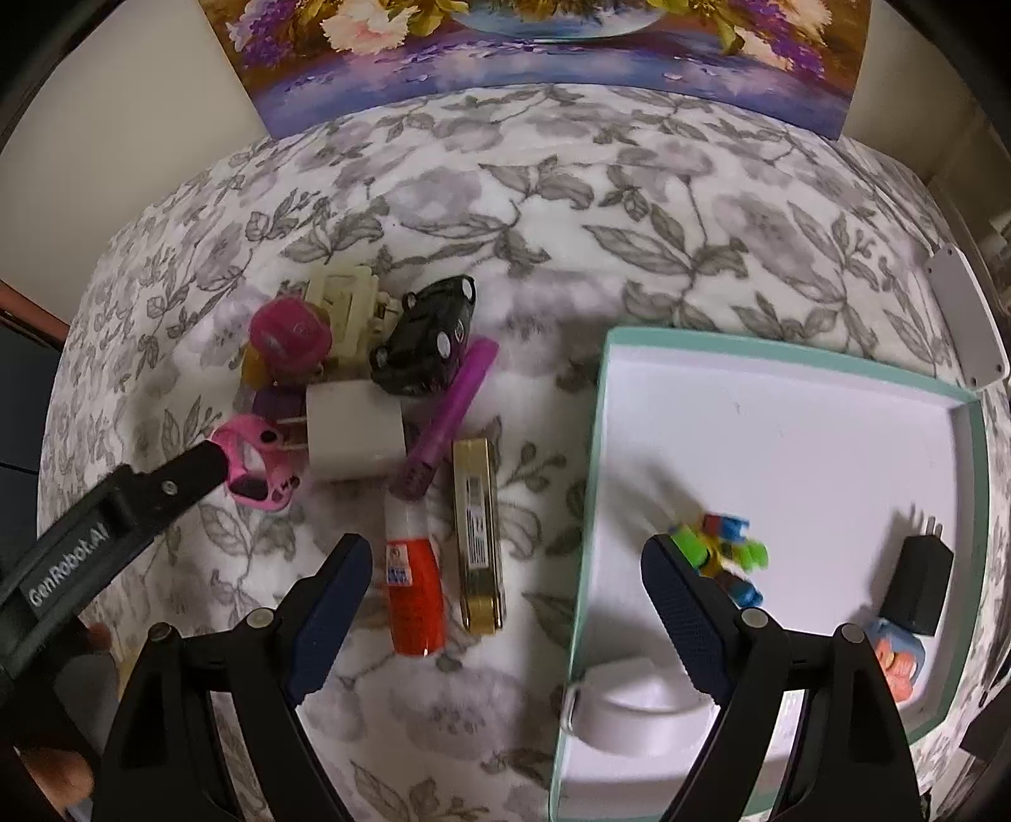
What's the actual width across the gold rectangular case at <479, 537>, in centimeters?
approx. 1.7 cm
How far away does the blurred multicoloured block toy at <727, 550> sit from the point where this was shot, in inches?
approx. 4.5 in
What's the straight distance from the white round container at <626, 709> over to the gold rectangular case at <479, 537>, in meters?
approx. 0.085 m
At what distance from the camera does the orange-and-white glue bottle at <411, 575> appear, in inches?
approx. 5.8 in
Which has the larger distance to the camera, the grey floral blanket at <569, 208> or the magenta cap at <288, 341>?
the grey floral blanket
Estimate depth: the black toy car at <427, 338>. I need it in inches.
approx. 5.9 in
